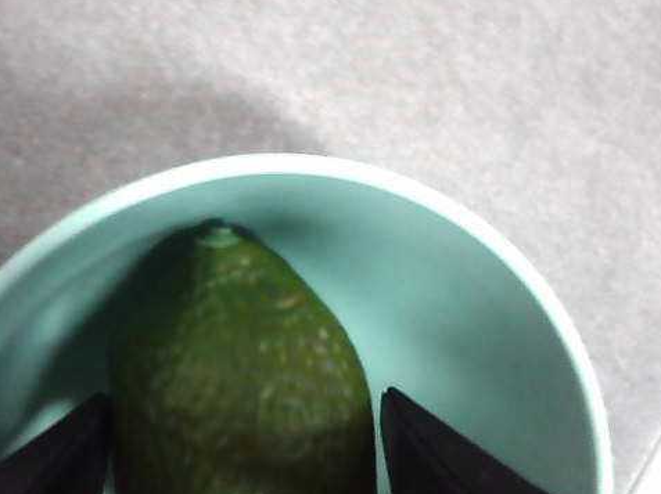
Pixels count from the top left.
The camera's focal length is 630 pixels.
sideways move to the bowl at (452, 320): Right: 4.1 centimetres.
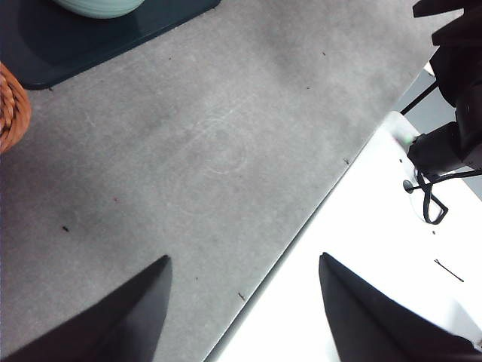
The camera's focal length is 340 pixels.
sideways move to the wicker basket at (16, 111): Left: 14.9 centimetres.
